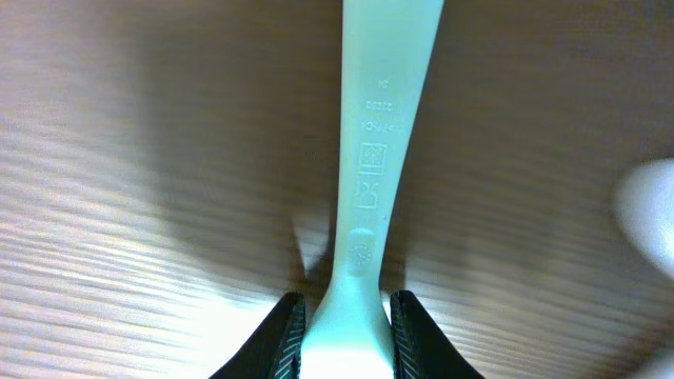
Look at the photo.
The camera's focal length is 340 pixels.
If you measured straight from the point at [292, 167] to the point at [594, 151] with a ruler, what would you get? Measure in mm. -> 84 mm.
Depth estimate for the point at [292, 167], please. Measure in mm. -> 92 mm.
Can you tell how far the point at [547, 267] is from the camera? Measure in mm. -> 105 mm.
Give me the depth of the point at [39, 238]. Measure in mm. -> 95 mm.
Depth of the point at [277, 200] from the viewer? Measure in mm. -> 95 mm.
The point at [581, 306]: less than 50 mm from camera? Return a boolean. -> False
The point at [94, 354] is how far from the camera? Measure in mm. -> 108 mm.
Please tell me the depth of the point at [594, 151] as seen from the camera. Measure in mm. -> 94 mm.
